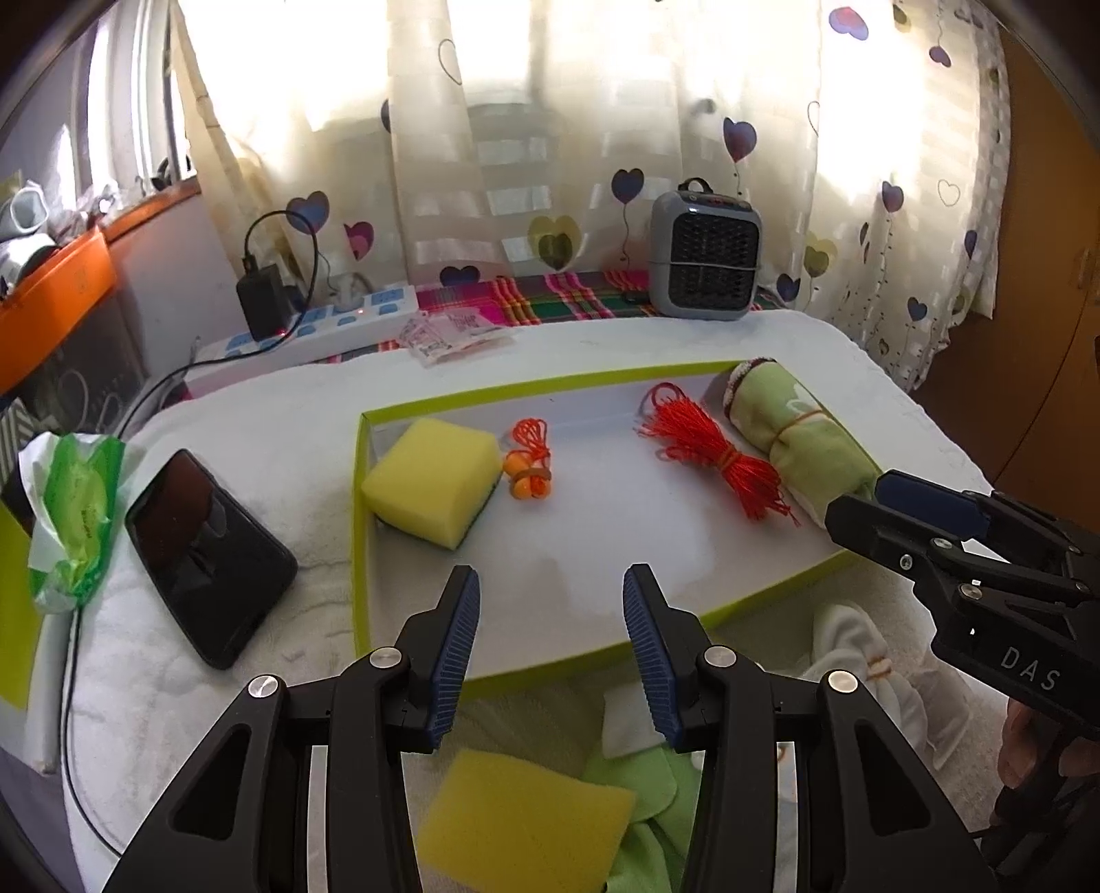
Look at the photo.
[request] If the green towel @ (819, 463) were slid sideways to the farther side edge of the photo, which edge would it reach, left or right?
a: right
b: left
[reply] b
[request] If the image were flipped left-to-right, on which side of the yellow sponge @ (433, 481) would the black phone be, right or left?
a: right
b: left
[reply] a
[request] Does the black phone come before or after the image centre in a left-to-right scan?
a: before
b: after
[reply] a
